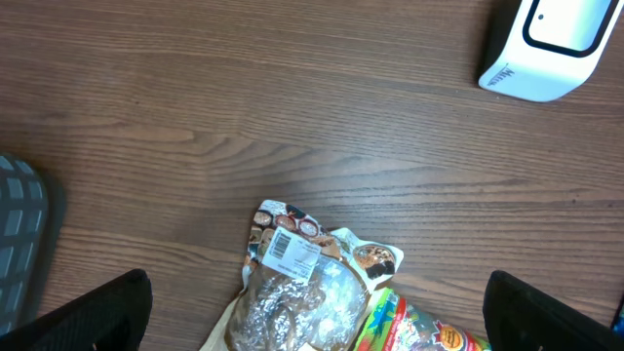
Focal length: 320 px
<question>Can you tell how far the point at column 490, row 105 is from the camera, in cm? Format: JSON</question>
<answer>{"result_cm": 35.9}</answer>
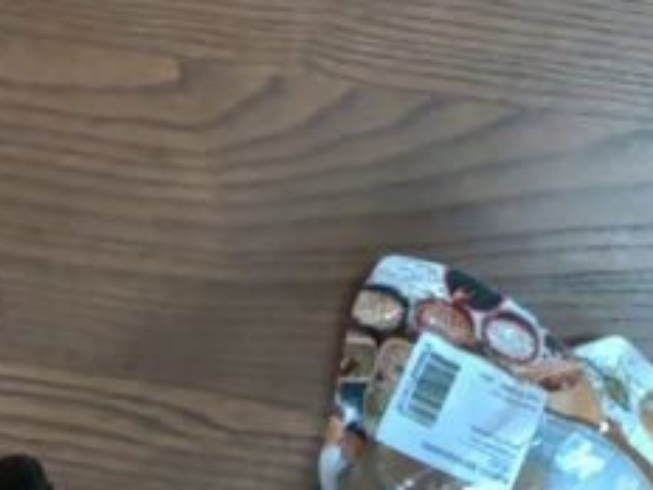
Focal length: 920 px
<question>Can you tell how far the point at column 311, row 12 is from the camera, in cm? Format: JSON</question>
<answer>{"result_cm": 35.9}</answer>
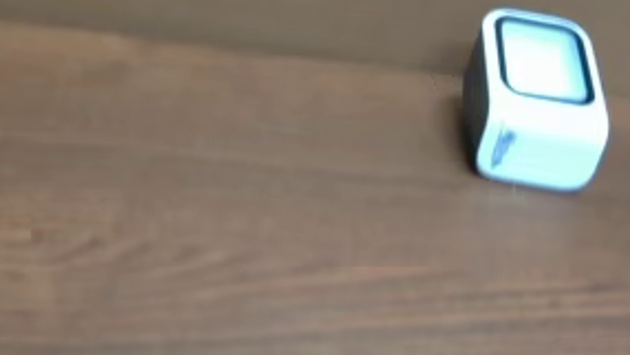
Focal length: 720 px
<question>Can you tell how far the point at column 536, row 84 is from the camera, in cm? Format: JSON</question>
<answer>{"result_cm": 55.1}</answer>
